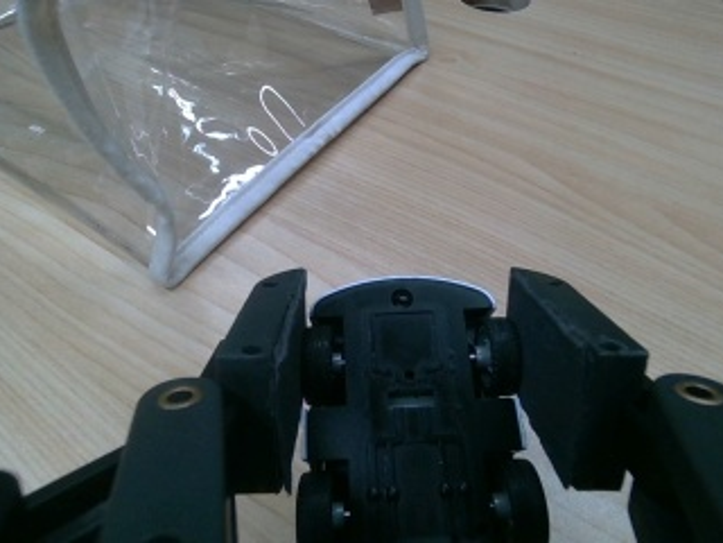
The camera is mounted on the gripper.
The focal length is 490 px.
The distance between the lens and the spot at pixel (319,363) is 9.1 cm.
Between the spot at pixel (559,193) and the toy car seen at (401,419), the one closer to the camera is the toy car seen at (401,419).
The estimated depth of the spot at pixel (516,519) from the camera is 7.4 cm.
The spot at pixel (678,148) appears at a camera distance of 23.3 cm.
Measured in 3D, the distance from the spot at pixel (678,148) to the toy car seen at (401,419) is 22.5 cm.
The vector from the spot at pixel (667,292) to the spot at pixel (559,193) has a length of 6.0 cm.
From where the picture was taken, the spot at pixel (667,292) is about 18.0 cm away.
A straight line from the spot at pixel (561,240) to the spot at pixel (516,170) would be 4.4 cm long.
